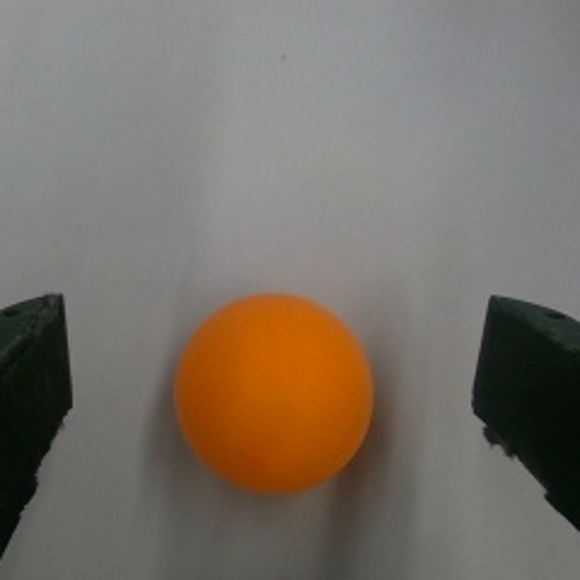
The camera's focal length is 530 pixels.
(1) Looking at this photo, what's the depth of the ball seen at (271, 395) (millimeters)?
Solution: around 95 mm
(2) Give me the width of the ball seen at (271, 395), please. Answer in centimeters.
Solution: around 3.9 cm
